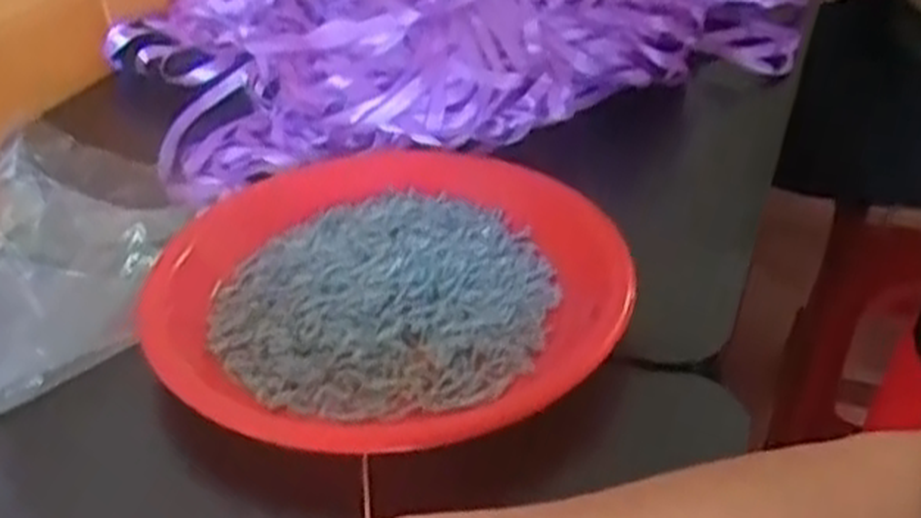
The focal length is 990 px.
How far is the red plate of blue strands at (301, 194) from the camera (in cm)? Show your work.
Opposite edges: (140, 301), (634, 301)
Real size ≈ 24.4 cm
Size in the image = 634 − 140 = 494 px
Distance = focal length × real size / size in the image = 990 × 24.4 / 494 = 48.9 cm
